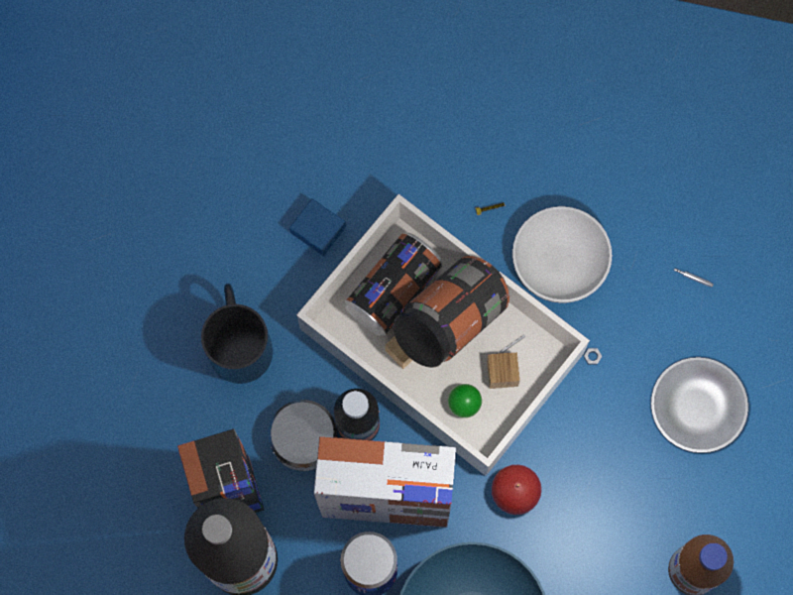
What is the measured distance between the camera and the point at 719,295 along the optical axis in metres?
2.321

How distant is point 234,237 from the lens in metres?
2.344

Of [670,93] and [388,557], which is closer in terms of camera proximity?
[388,557]

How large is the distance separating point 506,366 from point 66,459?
0.560 metres

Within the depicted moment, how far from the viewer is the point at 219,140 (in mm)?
2377

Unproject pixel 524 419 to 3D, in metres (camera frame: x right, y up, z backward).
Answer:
(0.156, -0.148, -2.207)

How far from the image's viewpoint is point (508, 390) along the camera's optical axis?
2.289 meters

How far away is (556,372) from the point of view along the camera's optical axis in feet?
7.288

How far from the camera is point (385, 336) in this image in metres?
2.308

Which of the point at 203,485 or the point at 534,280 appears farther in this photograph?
the point at 534,280

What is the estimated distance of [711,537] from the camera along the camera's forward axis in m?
2.128

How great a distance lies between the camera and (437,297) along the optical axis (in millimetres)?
2188

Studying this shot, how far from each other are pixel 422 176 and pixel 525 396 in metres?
0.319

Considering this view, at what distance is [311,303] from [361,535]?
0.986 ft

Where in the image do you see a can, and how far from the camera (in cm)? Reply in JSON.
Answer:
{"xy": [394, 283], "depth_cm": 225.7}

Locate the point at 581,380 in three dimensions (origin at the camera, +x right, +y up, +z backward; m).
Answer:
(0.233, -0.104, -2.295)

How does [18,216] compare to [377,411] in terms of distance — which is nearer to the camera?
[377,411]

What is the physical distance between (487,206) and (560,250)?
0.110 metres
